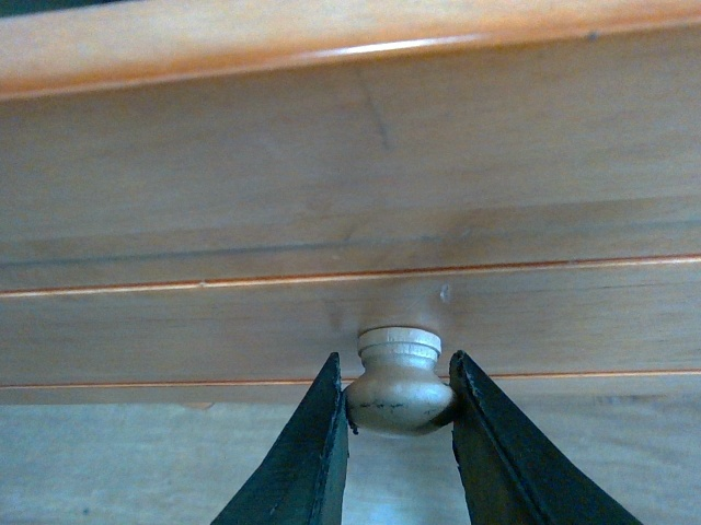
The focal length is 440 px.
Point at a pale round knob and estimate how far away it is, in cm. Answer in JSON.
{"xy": [400, 396], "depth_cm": 8.2}
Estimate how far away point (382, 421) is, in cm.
8.4
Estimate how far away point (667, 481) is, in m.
0.343
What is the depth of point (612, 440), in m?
0.360
